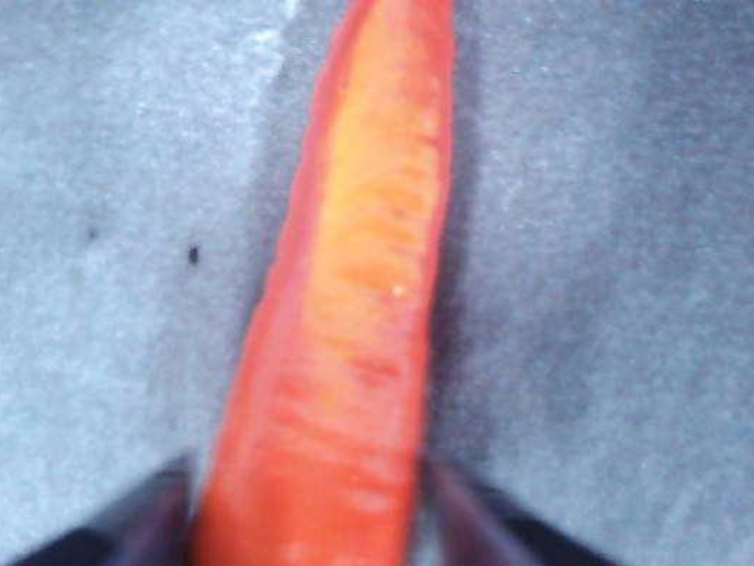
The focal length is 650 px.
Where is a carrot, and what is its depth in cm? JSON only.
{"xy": [308, 502], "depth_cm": 10.6}
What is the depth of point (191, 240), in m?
0.15
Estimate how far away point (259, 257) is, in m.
0.15
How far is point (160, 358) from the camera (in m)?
0.15
